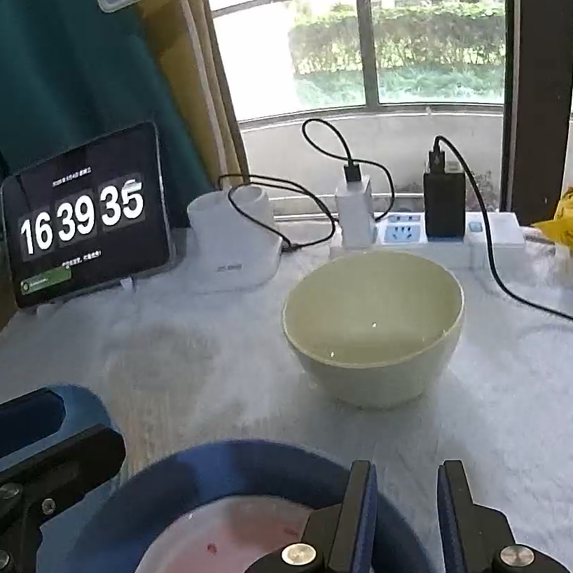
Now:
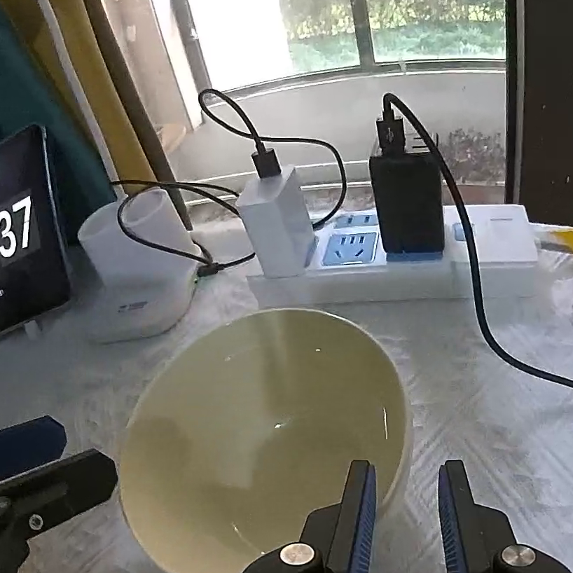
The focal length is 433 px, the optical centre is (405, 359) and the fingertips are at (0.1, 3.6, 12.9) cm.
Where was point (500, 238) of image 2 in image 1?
[501, 231]
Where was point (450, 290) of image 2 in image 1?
[468, 262]
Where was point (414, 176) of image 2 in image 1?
[450, 187]
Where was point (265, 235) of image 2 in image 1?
[350, 218]
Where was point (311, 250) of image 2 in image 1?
[375, 234]
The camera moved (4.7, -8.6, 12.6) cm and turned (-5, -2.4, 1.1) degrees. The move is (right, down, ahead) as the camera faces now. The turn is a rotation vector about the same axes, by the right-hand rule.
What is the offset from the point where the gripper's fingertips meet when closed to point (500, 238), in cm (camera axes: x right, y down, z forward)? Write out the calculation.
In image 1: (501, 231)
Lens distortion: too large to triangulate
Depth by eye ≈ 26.5 cm
Right of the camera ≈ 6.1 cm
Down from the camera ≈ -7.8 cm
From the fingertips = (right, down, depth) - fingertips = (6.1, -7.8, 26.5) - (0.1, 3.6, 12.9) = (6.0, -11.4, 13.6) cm
Between the fingers? no
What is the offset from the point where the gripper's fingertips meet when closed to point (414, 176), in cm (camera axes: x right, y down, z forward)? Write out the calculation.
In image 1: (450, 187)
Lens distortion: too large to triangulate
Depth by eye ≈ 21.9 cm
Right of the camera ≈ 0.5 cm
Down from the camera ≈ -9.9 cm
From the fingertips = (right, down, depth) - fingertips = (0.5, -9.9, 21.9) - (0.1, 3.6, 12.9) = (0.4, -13.5, 9.0) cm
Between the fingers? no
